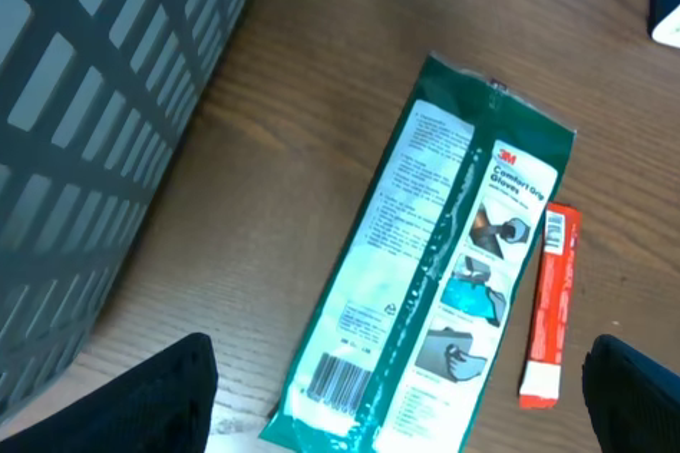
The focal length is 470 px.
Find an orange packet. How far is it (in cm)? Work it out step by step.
Pixel: (563, 217)
Edges: (537, 408), (562, 206)
Apparent size = sqrt((562 - 537)**2 + (408 - 206)**2) = 204 px
Actual size ~ 15.6 cm
Distance = focal length * actual size / apparent size = 470 * 15.6 / 204 = 35.9 cm
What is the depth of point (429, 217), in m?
0.34
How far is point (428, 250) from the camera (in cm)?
33.9
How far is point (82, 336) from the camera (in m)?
0.25
